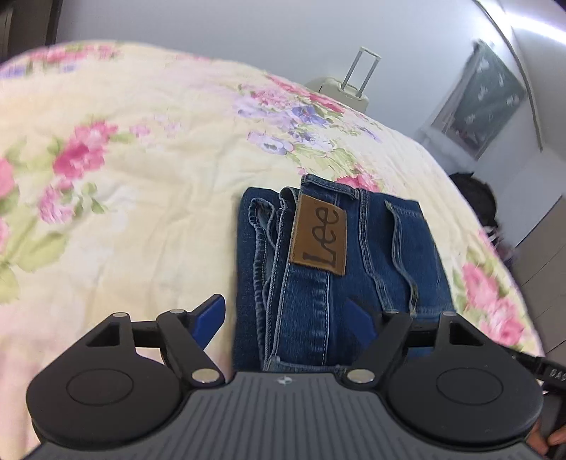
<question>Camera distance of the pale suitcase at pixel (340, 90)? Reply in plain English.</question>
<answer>Roughly 162.9 cm.</answer>
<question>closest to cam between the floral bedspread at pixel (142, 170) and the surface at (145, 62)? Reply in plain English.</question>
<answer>The floral bedspread at pixel (142, 170) sits closer.</answer>
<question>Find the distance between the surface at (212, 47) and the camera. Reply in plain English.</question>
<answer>About 150.5 cm.</answer>
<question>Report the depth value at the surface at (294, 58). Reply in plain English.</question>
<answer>Looks like 160.4 cm.</answer>
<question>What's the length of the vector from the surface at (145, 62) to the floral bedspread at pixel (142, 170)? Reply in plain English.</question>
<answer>The distance is about 50.8 cm.</answer>
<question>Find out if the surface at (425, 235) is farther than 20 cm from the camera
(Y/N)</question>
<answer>Y</answer>
